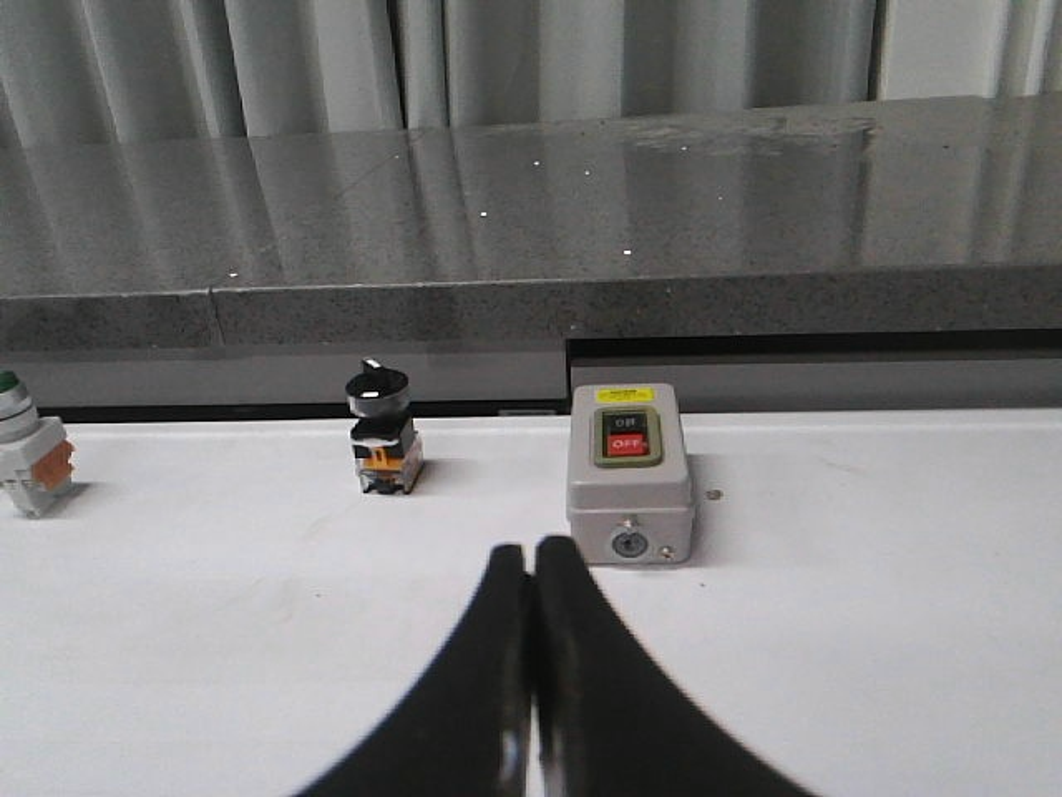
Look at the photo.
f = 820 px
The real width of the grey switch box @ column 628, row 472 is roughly 0.056 m.
